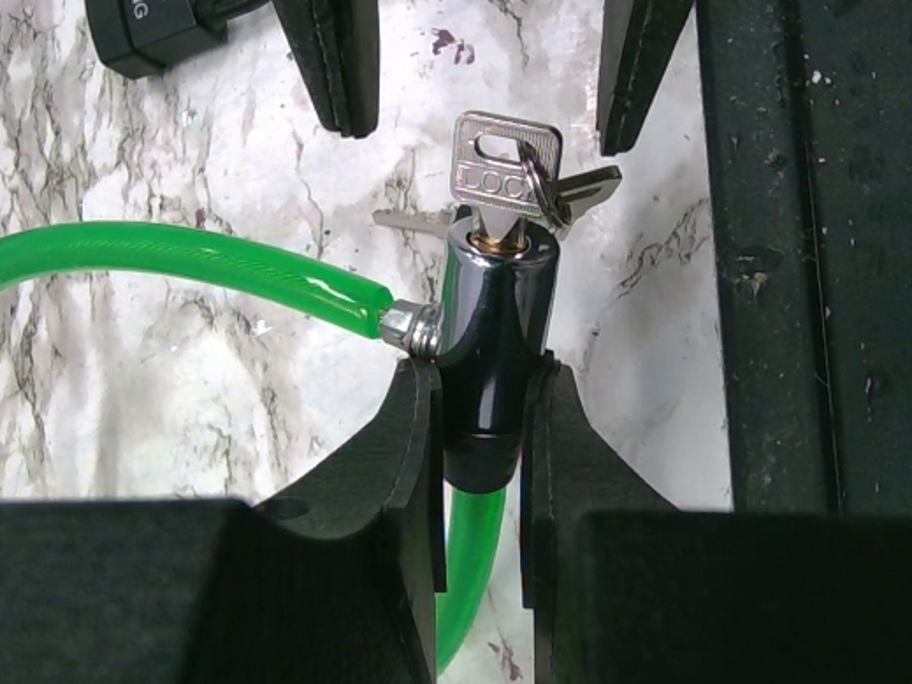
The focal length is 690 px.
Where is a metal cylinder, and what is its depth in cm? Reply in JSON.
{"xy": [498, 296], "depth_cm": 12.4}
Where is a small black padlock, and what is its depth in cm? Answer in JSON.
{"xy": [159, 9], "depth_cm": 27.5}
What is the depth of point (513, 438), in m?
0.139
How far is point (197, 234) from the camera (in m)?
0.152
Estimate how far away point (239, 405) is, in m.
0.273
